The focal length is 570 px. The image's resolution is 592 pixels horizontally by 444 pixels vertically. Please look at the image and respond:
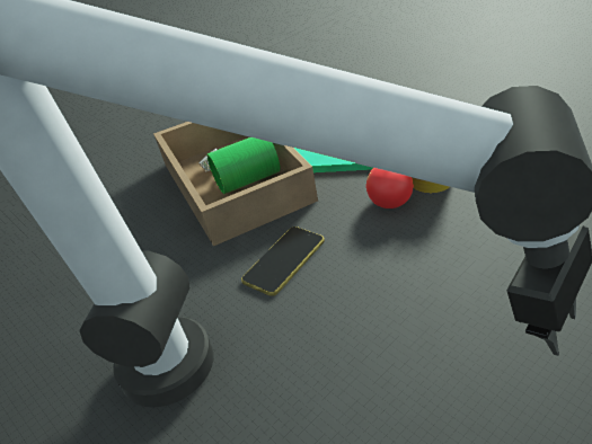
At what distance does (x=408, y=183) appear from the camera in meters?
0.94

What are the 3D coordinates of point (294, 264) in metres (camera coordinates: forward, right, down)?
(0.898, -0.001, 0.066)

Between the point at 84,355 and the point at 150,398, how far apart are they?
16.2 cm

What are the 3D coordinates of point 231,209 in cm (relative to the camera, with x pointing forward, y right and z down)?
(95.2, -10.4, -2.1)

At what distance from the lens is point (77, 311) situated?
91.2cm

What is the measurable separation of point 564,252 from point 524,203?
110mm

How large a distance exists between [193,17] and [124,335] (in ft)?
4.66

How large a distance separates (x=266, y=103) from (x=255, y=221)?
537mm

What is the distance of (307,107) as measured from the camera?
0.46m

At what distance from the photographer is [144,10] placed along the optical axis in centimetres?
196.8

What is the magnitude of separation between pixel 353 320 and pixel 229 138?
0.56 metres

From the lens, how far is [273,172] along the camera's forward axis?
3.529 ft

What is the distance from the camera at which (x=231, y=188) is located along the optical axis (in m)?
1.05

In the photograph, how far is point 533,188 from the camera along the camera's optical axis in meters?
0.45

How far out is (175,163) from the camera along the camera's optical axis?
1.05 meters

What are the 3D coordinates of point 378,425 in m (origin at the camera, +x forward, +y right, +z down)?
(0.676, 0.098, 0.241)

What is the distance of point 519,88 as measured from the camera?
0.50 meters
